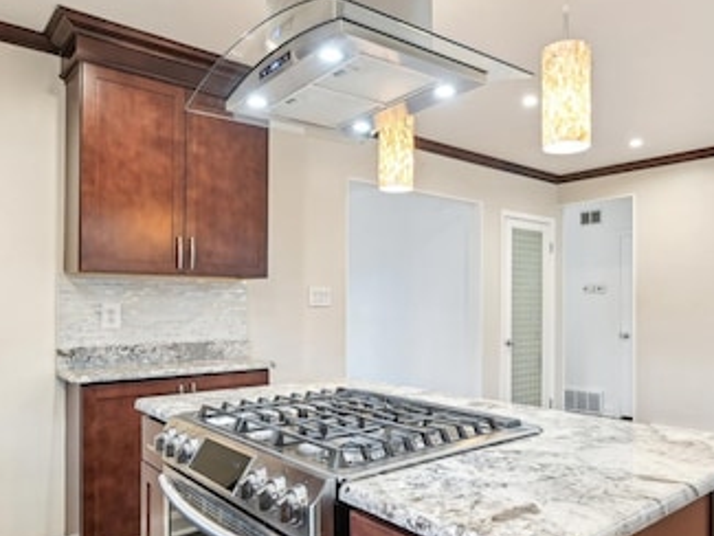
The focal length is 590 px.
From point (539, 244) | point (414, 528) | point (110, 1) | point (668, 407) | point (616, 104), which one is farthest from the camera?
point (539, 244)

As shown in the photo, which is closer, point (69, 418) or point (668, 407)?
point (69, 418)

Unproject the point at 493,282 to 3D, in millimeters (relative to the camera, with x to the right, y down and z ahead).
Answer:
(1219, 135, 5177)

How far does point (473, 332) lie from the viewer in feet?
16.6

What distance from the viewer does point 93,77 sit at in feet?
9.20

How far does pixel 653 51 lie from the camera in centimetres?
298

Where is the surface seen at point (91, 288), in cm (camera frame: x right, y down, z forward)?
(-131, 11, 301)

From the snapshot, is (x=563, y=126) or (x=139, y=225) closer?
(x=563, y=126)

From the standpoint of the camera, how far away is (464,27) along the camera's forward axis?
2768 mm

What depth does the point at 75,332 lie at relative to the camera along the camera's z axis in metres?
2.95

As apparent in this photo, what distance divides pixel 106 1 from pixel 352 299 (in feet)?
13.0

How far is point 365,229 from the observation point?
6.06 metres

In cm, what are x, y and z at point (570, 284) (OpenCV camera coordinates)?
(229, 19, 621)

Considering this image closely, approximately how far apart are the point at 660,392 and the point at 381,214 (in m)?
3.02

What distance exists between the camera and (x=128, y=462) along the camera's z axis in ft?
8.76

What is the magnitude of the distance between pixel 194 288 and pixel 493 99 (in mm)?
2136

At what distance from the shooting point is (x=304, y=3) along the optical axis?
142 centimetres

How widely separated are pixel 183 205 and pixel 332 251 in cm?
121

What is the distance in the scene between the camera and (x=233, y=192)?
3.24 meters

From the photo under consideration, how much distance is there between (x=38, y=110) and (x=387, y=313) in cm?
376

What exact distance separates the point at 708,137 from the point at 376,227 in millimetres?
3006

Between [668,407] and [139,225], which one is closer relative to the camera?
[139,225]

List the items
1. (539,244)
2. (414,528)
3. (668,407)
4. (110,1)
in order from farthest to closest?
(539,244) > (668,407) > (110,1) > (414,528)
